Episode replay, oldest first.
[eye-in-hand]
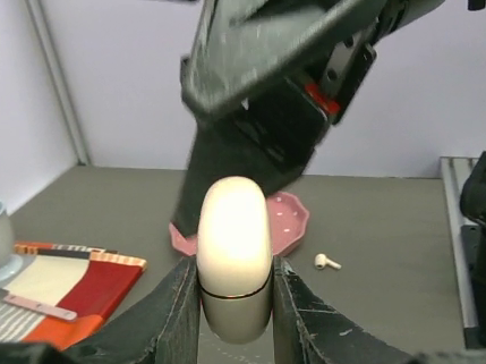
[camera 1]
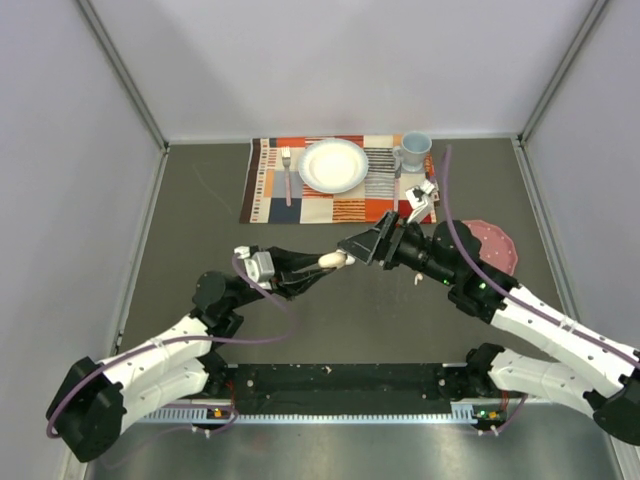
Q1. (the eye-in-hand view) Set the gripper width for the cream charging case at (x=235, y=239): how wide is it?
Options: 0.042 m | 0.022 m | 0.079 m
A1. 0.022 m

